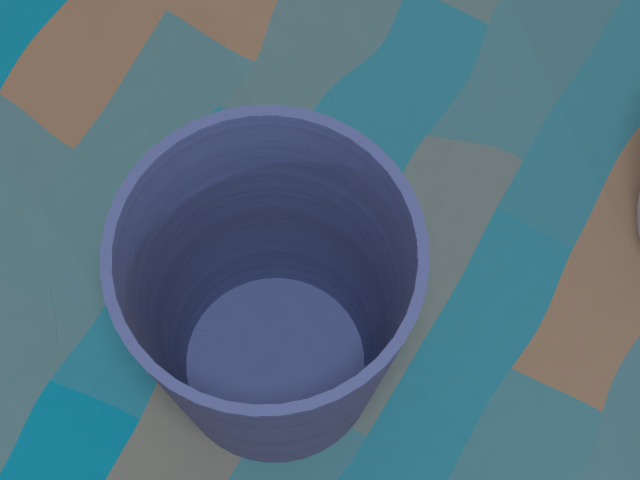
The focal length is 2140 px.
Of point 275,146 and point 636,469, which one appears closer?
point 275,146

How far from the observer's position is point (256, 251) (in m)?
0.611

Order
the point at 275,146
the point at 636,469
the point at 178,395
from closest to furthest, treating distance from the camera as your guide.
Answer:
1. the point at 178,395
2. the point at 275,146
3. the point at 636,469

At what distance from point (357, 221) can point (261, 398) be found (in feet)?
0.229

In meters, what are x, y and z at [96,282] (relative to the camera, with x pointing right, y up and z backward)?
(-0.066, -0.013, -0.632)

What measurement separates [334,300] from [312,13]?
9.5 cm

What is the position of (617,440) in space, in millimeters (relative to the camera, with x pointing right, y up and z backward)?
(85, -58, -614)

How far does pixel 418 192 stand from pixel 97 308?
102 mm

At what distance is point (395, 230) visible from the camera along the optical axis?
0.553m

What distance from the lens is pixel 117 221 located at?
536 mm

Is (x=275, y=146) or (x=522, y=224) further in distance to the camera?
(x=522, y=224)

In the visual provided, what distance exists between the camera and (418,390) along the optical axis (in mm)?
620

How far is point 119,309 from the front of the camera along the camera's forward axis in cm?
52.8

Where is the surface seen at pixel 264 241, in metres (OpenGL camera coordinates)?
(-0.016, 0.000, -0.607)

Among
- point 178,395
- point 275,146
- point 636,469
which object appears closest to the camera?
point 178,395

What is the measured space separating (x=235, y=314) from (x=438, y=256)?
6.3cm

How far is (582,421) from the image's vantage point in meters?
0.616

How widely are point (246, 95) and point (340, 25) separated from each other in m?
0.037

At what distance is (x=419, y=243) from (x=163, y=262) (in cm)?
8.1

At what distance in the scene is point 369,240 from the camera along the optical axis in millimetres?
577

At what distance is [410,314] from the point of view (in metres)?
0.527

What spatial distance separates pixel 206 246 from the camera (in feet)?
1.956

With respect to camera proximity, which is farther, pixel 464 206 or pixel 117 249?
pixel 464 206
